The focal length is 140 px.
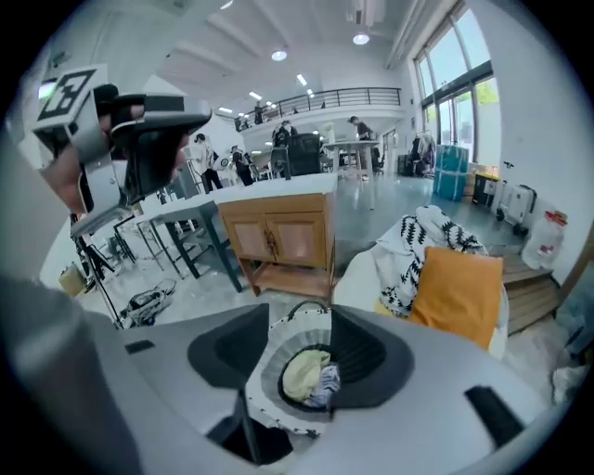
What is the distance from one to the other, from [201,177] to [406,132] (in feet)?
22.856

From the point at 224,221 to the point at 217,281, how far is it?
32.20 inches

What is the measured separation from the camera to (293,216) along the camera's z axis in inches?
23.56

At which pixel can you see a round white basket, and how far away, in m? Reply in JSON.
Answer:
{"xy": [277, 346], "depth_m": 0.474}

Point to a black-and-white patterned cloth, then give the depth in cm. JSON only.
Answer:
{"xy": [419, 244], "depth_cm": 58.6}

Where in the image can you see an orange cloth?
(461, 294)

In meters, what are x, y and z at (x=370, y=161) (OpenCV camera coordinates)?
(0.767, -0.812, 1.321)

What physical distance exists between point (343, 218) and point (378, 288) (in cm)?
85.8

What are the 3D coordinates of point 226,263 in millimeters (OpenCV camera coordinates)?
(-547, 204, 974)

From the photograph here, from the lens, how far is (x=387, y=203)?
1.774 m

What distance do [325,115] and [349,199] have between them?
18.580 ft

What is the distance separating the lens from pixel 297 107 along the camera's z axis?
496.6 cm

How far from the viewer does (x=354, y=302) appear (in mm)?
664

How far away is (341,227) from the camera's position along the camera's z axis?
123.2cm

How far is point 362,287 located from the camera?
0.729 metres

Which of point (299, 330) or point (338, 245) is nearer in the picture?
point (299, 330)

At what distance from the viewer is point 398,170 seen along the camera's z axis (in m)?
4.931

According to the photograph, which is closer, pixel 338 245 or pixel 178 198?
pixel 338 245

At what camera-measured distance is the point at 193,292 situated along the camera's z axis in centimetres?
111.5

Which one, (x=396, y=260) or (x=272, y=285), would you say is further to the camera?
(x=272, y=285)

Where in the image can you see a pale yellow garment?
[302, 372]
